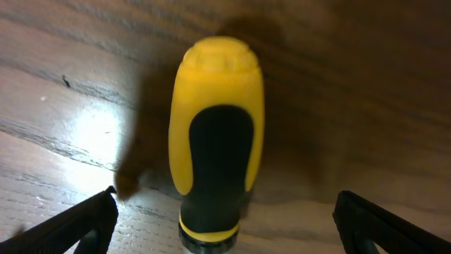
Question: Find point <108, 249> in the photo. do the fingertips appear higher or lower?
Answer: higher

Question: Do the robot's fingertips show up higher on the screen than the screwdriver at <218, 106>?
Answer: no

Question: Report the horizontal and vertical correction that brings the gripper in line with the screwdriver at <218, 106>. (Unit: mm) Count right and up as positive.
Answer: [-1, 50]

